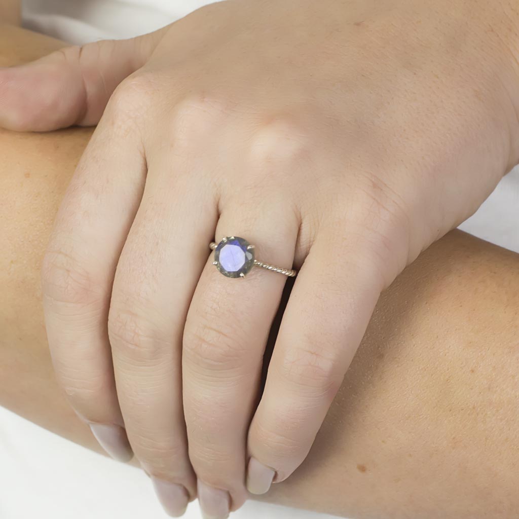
What is the true length of the ring seen at (240, 258), not its size in pixels? Use cm.
1.9 centimeters
